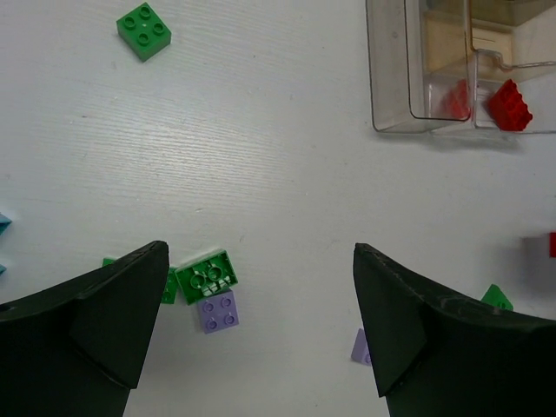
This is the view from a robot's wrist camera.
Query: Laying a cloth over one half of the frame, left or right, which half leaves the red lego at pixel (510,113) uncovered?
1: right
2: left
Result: 2
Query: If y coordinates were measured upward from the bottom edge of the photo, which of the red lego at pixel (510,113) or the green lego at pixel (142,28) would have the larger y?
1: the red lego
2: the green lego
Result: 2
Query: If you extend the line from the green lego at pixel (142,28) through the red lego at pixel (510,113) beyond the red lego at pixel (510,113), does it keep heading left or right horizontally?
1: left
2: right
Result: 2
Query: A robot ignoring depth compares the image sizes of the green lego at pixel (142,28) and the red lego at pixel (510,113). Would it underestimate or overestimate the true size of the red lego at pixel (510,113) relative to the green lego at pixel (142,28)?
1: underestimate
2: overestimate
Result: 1
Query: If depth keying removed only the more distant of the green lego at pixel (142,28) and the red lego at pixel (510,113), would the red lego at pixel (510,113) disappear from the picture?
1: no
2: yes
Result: 2
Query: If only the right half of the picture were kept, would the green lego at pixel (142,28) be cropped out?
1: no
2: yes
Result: 2
